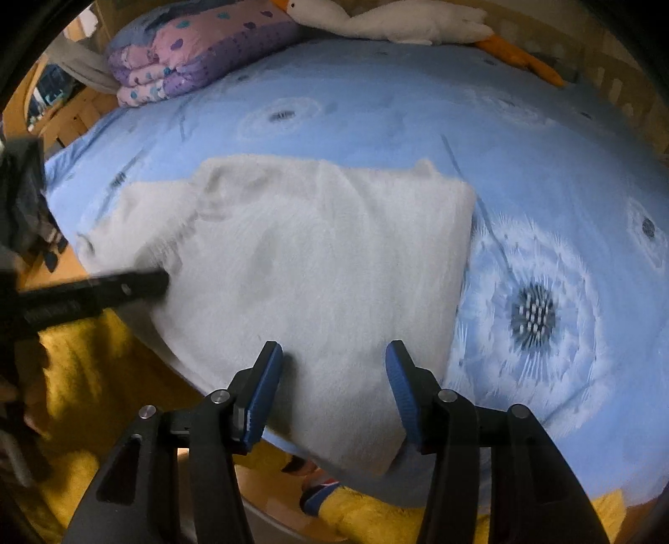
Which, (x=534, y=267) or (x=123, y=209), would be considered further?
(x=123, y=209)

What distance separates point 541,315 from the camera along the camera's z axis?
0.480 ft

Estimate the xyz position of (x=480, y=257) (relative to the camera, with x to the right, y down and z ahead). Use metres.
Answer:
(0.110, -0.018, 0.172)

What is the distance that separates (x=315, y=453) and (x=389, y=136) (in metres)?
0.302

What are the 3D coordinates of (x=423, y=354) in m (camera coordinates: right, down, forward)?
(0.049, 0.041, 0.134)

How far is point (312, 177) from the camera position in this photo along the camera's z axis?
0.181 metres

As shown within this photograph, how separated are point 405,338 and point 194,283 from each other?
0.140 metres

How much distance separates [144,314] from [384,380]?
0.167m

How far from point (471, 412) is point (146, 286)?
19.1 centimetres

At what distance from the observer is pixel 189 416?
68 mm

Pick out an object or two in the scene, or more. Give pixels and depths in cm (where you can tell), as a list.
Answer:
- white plush goose (397, 21)
- light blue bedspread (376, 104): 30.0 cm

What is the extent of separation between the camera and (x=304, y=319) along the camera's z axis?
0.144 metres

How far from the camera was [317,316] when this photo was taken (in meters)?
0.143

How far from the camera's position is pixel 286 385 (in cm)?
13.0

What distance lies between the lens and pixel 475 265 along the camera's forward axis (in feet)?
0.559

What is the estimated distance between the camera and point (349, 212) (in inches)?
6.46

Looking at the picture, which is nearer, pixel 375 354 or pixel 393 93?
pixel 375 354
